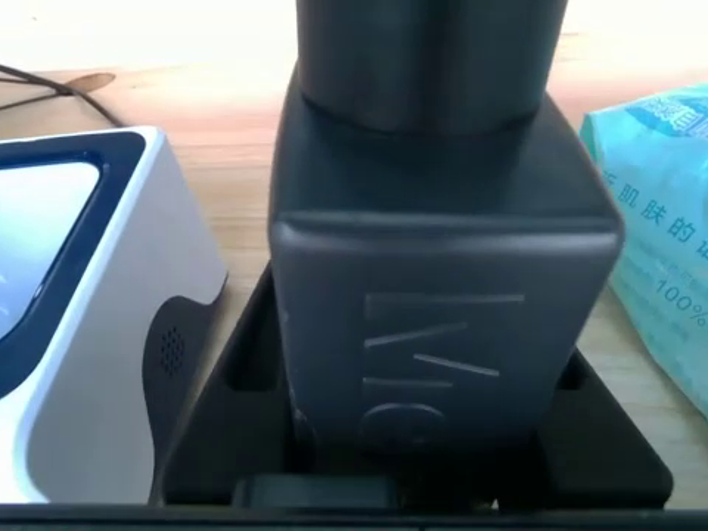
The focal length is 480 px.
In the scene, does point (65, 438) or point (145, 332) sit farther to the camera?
point (145, 332)

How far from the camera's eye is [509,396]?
6.6 centimetres

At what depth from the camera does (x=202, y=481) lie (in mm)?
65

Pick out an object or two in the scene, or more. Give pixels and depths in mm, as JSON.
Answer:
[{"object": "dark bottle", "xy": [435, 295], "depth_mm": 54}]

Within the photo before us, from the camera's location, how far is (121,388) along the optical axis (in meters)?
0.115

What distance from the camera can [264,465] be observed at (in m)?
0.067

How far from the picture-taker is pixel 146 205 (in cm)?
13.2

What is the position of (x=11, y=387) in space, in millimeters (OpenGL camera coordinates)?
(-66, -24, -92)

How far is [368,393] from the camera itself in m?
0.066

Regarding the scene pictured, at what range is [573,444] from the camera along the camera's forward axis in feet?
0.237

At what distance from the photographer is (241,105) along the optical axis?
33.1cm

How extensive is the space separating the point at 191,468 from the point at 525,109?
0.066m

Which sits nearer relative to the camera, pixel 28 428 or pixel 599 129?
pixel 28 428

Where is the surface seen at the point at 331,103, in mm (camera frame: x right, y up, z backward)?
(-3, 20, -61)

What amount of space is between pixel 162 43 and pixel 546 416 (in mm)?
419

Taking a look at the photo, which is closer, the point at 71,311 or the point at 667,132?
the point at 71,311

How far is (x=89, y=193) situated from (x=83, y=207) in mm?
10
